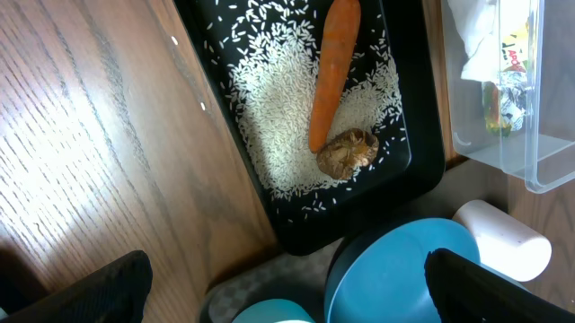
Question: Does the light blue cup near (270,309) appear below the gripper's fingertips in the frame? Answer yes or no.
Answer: yes

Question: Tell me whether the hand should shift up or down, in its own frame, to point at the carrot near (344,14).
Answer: up

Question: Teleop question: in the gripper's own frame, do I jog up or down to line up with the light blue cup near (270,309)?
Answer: down

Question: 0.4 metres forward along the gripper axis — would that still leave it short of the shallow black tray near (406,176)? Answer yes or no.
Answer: no

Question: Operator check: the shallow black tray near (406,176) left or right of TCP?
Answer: right

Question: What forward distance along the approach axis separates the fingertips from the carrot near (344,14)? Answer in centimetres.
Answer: about 19.2 centimetres

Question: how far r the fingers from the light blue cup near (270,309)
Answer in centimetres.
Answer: about 23.9 centimetres

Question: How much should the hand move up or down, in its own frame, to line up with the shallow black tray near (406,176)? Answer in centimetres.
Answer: 8.6 centimetres down

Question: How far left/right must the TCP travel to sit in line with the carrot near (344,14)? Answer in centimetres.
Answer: 4.4 centimetres to the right

